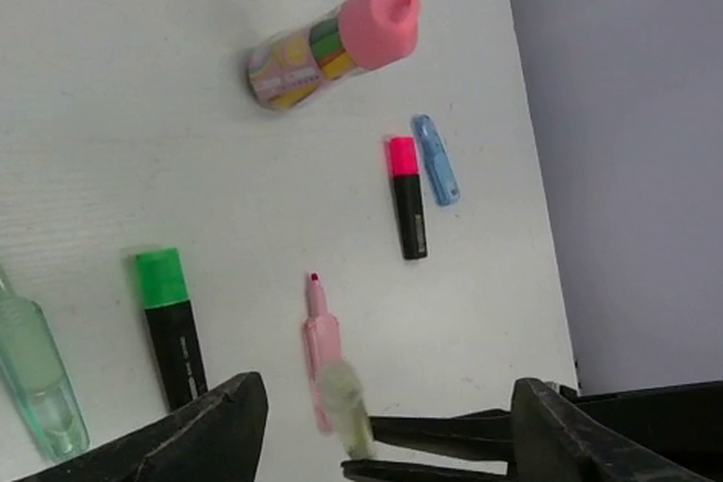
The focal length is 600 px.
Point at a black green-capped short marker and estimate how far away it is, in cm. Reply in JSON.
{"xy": [165, 300], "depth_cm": 34.3}
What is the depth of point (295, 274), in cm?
43.6
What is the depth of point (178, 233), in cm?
36.8
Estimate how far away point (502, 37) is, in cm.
67.7
